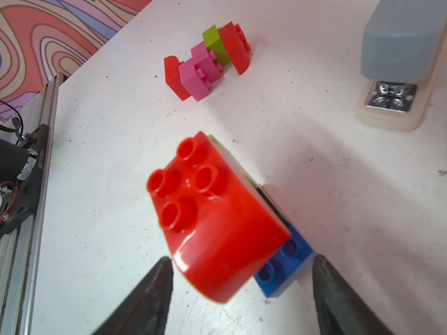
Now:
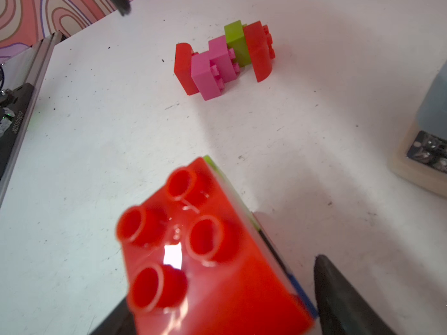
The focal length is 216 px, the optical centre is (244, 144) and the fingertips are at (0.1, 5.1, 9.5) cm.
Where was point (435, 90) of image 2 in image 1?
[365, 44]
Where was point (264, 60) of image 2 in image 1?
[241, 55]
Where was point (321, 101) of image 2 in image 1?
[295, 78]
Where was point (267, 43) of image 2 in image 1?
[240, 39]
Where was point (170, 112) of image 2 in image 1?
[170, 118]
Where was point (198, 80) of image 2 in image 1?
[187, 84]
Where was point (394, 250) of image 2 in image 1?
[367, 182]
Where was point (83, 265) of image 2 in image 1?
[119, 258]
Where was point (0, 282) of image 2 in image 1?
[55, 288]
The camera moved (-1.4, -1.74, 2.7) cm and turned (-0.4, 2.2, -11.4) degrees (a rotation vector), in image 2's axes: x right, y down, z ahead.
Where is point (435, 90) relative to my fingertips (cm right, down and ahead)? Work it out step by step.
Match in image 1: (365, 44)
Lens distortion: small
With the camera's turn undone = (365, 44) rotated by (0.4, -2.2, 11.4) degrees = (372, 69)
Parallax in x = 372 - 435 = -63 px
Pixels from centre = 372 - 244 = 128 px
Depth = (focal length × move right - pixels from centre × move ahead) / parallax = (216 × (-1.4) - 128 × 2.7) / (-63) = (-302.4 - 345.6) / (-63) = -648 / (-63) = 10.3 cm
Right of the camera ≈ 9.2 cm
Down from the camera ≈ -2.4 cm
From the fingertips = (right, down, depth) - fingertips = (9.2, -2.4, 10.3) - (0.1, 5.1, 9.5) = (9.1, -7.5, 0.8) cm
Between the fingers? no
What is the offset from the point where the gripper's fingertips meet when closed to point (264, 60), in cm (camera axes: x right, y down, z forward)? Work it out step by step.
Match in image 1: (241, 55)
Lens distortion: small, but non-square pixels can throw off triangulation
Estimated depth ≈ 21.5 cm
Right of the camera ≈ 2.0 cm
Down from the camera ≈ -7.8 cm
From the fingertips = (right, down, depth) - fingertips = (2.0, -7.8, 21.5) - (0.1, 5.1, 9.5) = (1.9, -12.9, 12.0) cm
Between the fingers? no
